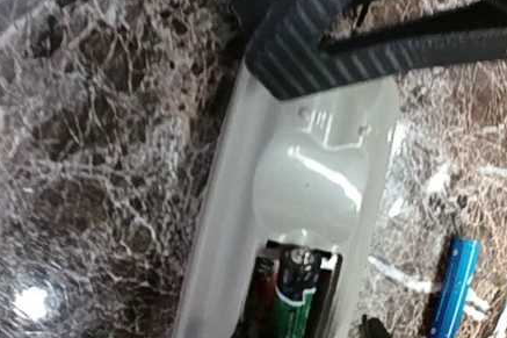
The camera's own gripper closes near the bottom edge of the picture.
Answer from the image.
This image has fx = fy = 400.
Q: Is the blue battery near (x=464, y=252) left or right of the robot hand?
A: Right
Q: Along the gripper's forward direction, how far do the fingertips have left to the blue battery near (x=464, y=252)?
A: 0.040 meters
